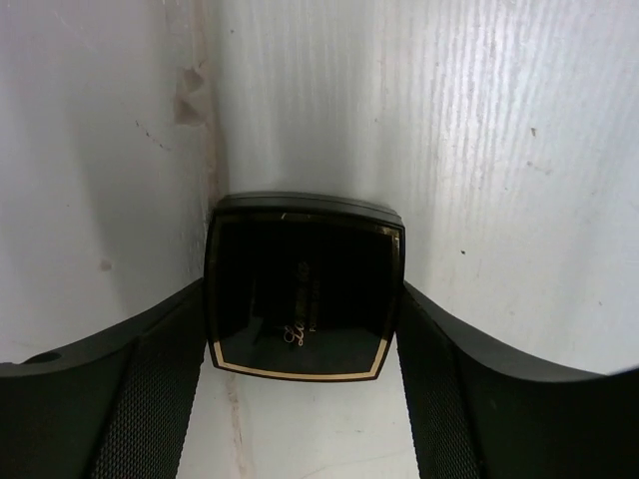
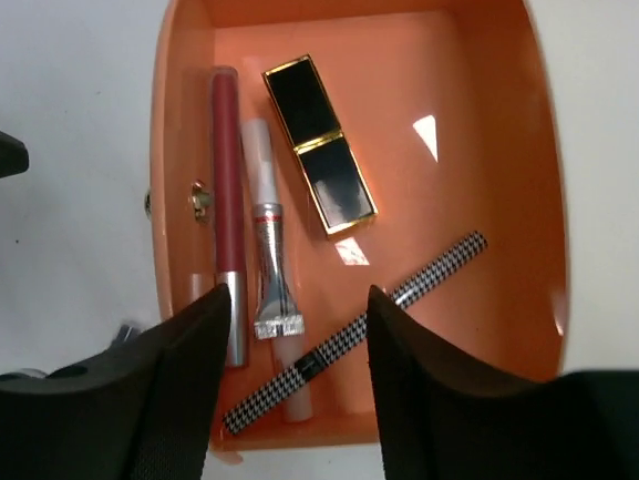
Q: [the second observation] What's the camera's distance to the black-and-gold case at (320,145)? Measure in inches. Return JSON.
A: {"result_in": 6.9}
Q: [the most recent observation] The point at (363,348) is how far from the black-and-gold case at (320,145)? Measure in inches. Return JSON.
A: {"result_in": 3.4}
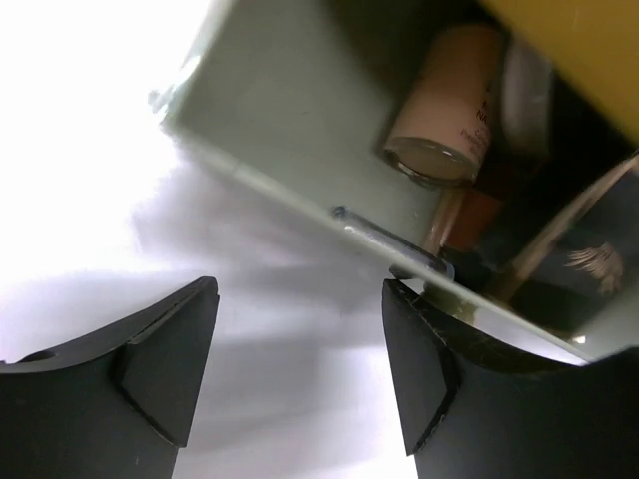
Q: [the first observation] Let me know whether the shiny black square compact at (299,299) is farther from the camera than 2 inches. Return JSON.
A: {"result": true}
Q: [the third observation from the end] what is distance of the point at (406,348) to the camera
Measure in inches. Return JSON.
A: {"result_in": 3.3}
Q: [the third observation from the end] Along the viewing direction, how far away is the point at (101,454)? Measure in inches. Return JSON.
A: {"result_in": 2.3}
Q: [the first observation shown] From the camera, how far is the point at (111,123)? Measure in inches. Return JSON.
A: {"result_in": 5.0}
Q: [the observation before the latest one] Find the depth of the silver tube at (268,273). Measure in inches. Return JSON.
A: {"result_in": 7.1}
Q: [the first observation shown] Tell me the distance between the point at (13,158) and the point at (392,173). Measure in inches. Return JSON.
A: {"result_in": 5.1}
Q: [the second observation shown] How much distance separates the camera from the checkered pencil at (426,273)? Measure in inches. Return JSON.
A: {"result_in": 7.2}
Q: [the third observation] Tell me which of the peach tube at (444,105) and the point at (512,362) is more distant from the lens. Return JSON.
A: {"result": "peach tube at (444,105)"}
